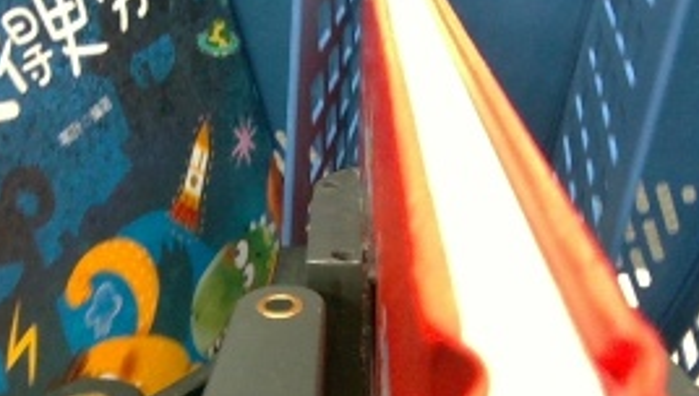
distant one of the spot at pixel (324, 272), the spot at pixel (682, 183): spot at pixel (682, 183)
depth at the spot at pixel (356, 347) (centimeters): 8.5
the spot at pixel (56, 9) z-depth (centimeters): 14.8
